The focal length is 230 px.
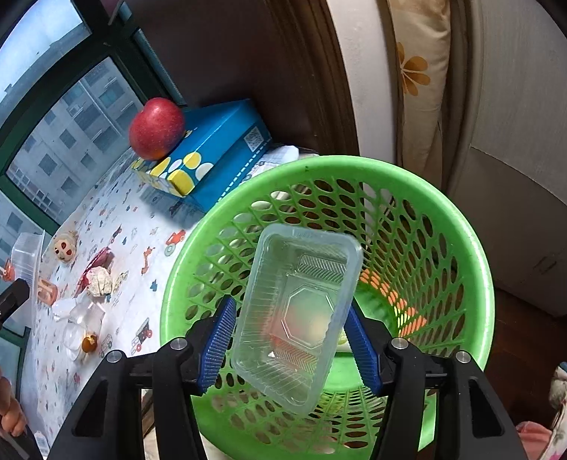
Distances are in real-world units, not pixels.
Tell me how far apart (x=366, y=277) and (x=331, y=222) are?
121 mm

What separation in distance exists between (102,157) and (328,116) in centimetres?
82.5

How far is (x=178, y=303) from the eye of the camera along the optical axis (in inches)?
7.39

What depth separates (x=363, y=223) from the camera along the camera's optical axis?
0.26 metres

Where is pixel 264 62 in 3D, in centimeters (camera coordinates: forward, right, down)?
(21.8, -2.2, -19.7)

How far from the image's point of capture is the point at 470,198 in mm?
401

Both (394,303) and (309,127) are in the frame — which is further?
(394,303)

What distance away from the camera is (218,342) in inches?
3.26

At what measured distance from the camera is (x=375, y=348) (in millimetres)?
72

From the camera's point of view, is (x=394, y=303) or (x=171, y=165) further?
(x=394, y=303)

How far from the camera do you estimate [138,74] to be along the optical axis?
0.56m

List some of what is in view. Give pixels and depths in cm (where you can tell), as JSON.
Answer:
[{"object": "green basket", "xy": [470, 257], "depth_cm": 12.2}, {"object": "clear plastic tray", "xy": [298, 316]}]

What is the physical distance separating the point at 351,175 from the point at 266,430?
23.9cm

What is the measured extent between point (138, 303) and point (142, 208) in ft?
0.74

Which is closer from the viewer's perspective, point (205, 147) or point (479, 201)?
point (205, 147)

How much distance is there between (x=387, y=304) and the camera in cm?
32.5

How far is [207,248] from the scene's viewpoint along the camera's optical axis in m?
0.22

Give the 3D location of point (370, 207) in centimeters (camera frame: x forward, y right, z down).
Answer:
(24.0, 9.6, -2.5)
